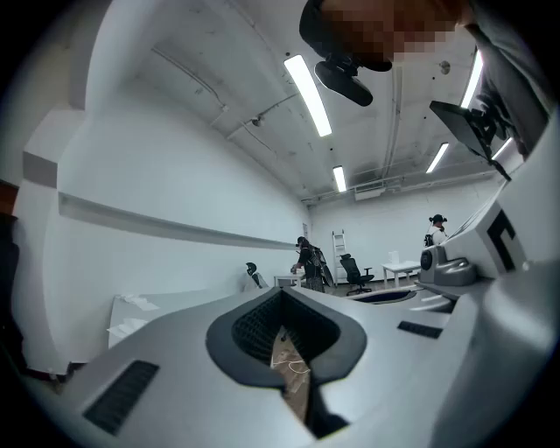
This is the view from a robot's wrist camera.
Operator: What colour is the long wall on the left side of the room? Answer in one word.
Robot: White
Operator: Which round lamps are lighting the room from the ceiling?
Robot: The lit ceiling lights are not round; they are long, straight strips.
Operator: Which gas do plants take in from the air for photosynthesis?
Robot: Carbon dioxide
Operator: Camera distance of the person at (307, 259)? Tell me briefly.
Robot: About 2.41 m from the camera.
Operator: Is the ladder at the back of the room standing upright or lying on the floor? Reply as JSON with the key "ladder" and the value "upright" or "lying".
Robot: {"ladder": "upright"}
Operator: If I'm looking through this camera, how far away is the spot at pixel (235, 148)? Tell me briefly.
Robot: 2.04 m or so.
